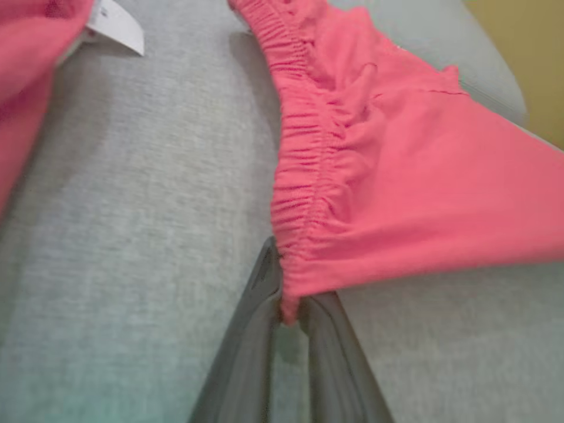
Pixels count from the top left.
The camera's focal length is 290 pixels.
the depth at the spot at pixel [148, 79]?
roughly 12 centimeters
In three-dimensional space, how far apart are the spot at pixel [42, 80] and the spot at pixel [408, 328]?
roughly 15 centimeters
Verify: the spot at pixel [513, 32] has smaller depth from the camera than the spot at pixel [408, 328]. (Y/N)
N
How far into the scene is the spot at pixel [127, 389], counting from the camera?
roughly 7 centimeters
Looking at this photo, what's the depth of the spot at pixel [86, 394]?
roughly 7 centimeters
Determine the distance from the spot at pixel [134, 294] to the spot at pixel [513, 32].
roughly 92 centimeters
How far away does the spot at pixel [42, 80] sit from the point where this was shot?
roughly 8 centimeters
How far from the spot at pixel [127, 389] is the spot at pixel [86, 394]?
roughly 1 centimeter
